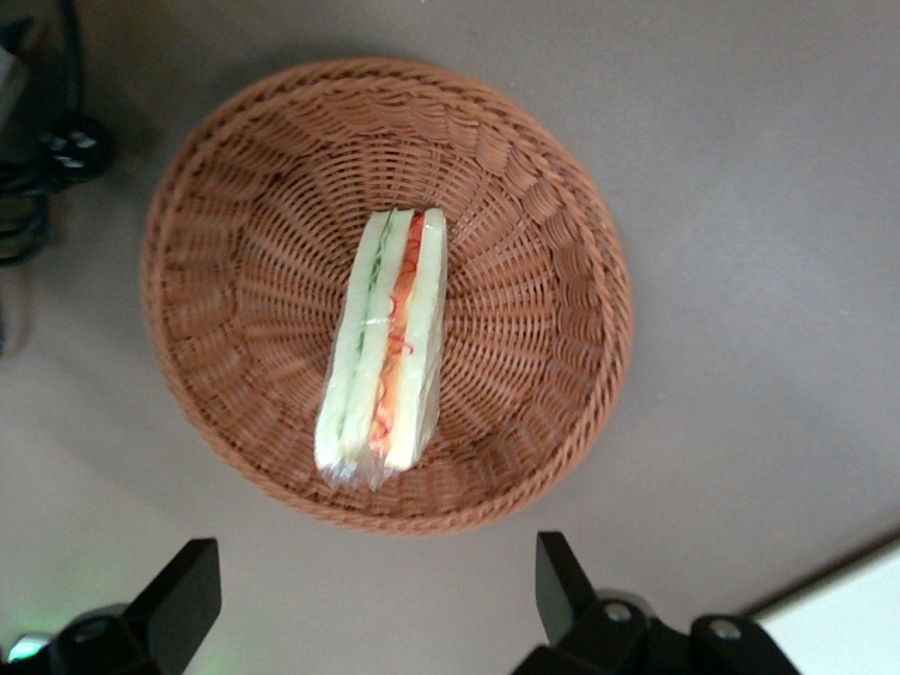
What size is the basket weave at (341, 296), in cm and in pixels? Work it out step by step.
True span ≈ 28.0 cm
Edge pixels: (144, 296), (629, 296)
Apparent span = 629 − 144 = 485 px
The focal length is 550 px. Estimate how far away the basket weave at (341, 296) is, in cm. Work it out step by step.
Distance = focal length × true span ÷ apparent span = 550 × 28.0 ÷ 485 = 31.8 cm
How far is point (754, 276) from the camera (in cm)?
33.0
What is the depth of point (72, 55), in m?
0.32
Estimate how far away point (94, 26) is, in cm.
32.5
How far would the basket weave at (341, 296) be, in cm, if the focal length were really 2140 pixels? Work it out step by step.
Distance = focal length × true span ÷ apparent span = 2140 × 28.0 ÷ 485 = 123.5 cm
